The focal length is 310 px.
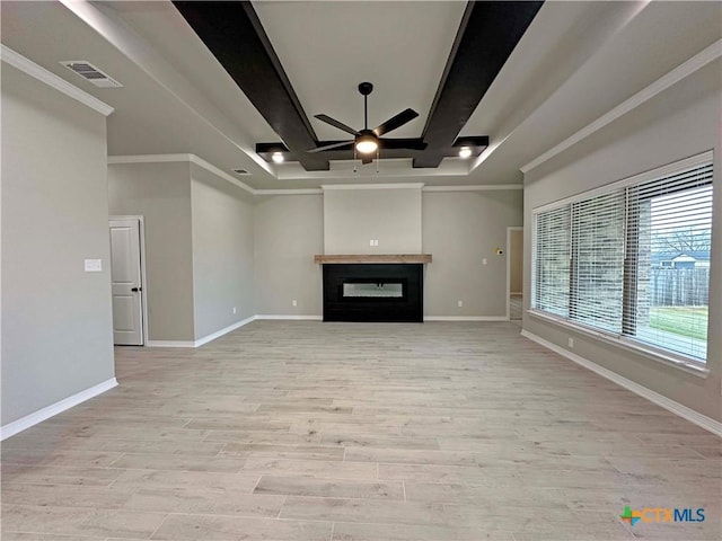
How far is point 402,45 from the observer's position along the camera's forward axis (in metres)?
2.70

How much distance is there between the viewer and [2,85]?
231cm

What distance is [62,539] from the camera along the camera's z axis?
1.49m

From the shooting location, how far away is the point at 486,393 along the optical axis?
3059 mm

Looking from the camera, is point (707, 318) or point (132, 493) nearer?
point (132, 493)

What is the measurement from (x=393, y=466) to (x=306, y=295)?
17.3 feet

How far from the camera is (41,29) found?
2.08 metres

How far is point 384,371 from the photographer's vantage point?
12.1 ft

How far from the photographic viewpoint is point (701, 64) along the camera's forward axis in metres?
2.37

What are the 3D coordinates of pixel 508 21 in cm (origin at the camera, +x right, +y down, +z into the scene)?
(102, -172, 215)

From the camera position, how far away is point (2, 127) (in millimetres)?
2340

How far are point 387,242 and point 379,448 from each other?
16.0ft

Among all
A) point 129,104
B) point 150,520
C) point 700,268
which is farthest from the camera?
point 129,104

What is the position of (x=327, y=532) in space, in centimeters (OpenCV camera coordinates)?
(-16, 128, 151)

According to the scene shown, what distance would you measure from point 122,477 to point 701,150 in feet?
15.6

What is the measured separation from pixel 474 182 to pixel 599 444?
17.0ft

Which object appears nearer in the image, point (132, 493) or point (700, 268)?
point (132, 493)

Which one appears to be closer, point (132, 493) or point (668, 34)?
point (132, 493)

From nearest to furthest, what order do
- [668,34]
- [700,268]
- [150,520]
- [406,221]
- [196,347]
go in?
[150,520] → [668,34] → [700,268] → [196,347] → [406,221]

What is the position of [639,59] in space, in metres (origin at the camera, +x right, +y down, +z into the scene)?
(2.14, -1.63, 2.39)

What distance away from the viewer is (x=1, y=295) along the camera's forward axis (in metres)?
2.32

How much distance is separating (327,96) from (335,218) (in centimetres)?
327

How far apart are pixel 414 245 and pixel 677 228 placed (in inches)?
167
